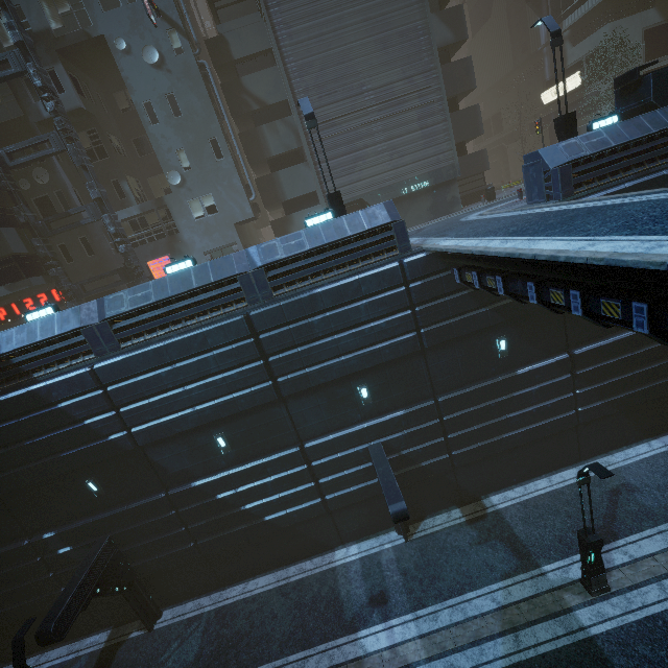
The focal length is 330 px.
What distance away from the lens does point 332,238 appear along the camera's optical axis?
486 inches

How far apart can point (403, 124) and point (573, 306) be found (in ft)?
62.5

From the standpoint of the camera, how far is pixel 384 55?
1998 cm

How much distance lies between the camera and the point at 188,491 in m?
13.9

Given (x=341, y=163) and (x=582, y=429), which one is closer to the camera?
(x=582, y=429)

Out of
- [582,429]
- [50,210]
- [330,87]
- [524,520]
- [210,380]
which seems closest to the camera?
[210,380]

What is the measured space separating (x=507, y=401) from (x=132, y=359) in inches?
596

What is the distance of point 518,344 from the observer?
45.7 ft

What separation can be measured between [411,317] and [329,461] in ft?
23.0

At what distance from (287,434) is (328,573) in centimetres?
668

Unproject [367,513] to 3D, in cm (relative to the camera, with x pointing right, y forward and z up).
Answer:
(157, 1548, -830)

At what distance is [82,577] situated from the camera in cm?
1234

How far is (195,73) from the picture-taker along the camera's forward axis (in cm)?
2048

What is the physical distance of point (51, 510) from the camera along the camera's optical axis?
45.2 feet

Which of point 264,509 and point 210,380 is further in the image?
point 264,509

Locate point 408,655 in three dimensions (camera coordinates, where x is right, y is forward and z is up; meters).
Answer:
(2.50, 11.20, -10.80)

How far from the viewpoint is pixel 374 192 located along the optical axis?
2202 cm

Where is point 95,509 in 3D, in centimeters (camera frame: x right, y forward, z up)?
(-997, 1397, -736)

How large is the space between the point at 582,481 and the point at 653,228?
7659 mm

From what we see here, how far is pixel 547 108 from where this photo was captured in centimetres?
3666

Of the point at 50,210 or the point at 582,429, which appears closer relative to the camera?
the point at 582,429

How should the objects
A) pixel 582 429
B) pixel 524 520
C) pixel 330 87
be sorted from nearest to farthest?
pixel 524 520, pixel 582 429, pixel 330 87

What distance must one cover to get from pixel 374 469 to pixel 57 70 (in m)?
28.5
